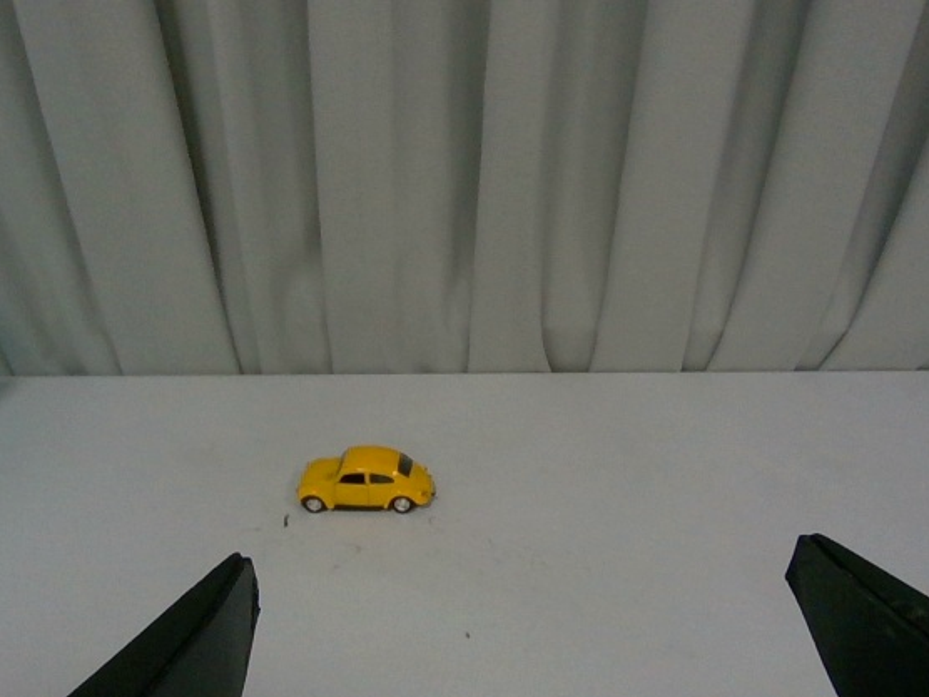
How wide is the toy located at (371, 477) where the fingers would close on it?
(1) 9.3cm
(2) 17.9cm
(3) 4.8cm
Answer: (3)
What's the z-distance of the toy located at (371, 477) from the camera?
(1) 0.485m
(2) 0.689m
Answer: (1)
